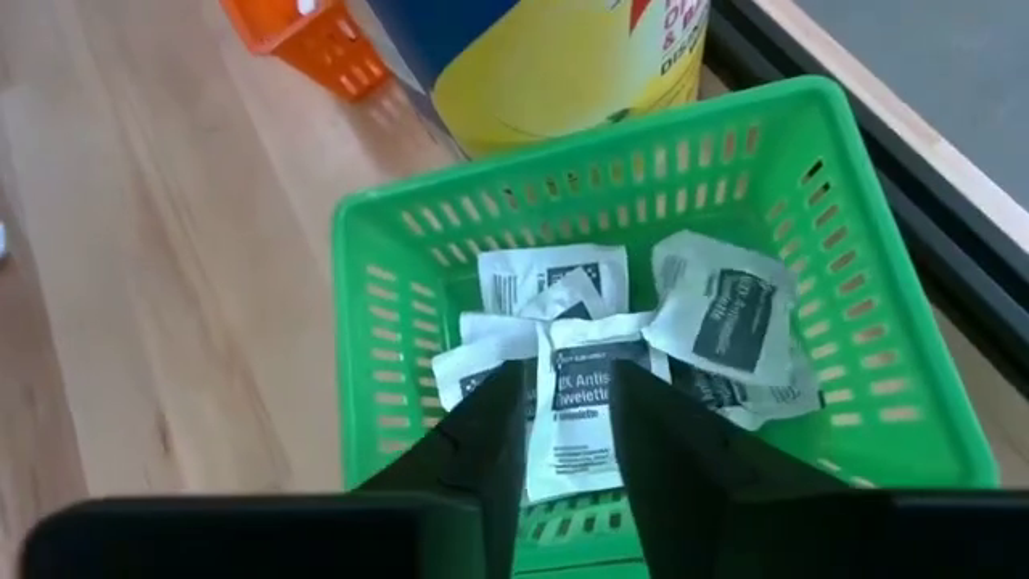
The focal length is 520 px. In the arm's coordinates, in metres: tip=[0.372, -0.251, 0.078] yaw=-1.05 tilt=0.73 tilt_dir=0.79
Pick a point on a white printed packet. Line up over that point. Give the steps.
White printed packet: pixel (574, 415)
Spot straight below the gripper: (609, 415)
Error right in the image ≈ -0.009 m
Error up in the image ≈ -0.002 m
Image right, in the arm's axes = (cos(yaw), sin(yaw)) = (cos(-1.05), sin(-1.05)) = (0.498, -0.867)
Image up, in the arm's axes = (-sin(yaw), cos(yaw)) = (0.867, 0.498)
Move = error right × image right + error up × image up = -0.009 × (0.498, -0.867) + (-0.002) × (0.867, 0.498) = (-0.006, 0.007) m
Goal = tip + move = (0.372, -0.251) + (-0.006, 0.007) = (0.366, -0.244) m
Distance to move = √((-0.006)² + 0.007²) = 0.009 m
Lined up before moving (within 0.02 m)? 0.009 < 0.02, so yes
